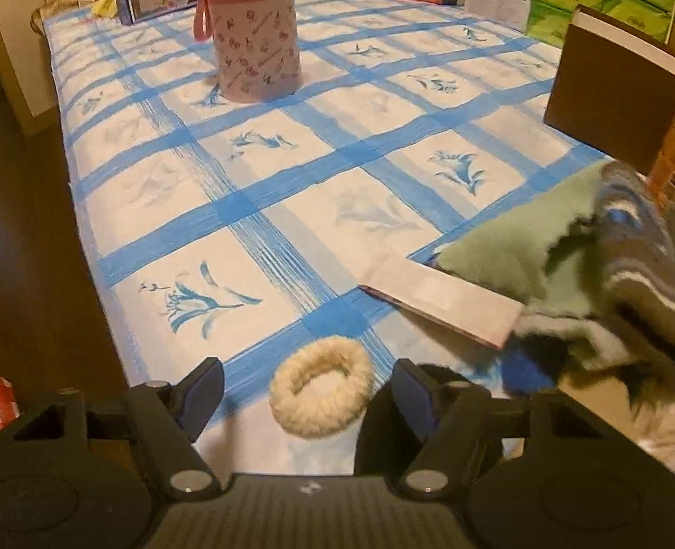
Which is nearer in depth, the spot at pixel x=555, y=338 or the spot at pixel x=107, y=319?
The spot at pixel x=555, y=338.
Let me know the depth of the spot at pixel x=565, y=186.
9 in.
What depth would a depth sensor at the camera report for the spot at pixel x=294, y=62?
15 in.
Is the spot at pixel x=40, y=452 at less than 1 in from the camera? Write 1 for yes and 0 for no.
0
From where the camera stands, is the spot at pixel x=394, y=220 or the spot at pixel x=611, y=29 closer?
The spot at pixel x=394, y=220.
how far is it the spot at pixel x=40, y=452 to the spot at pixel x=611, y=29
28 in.
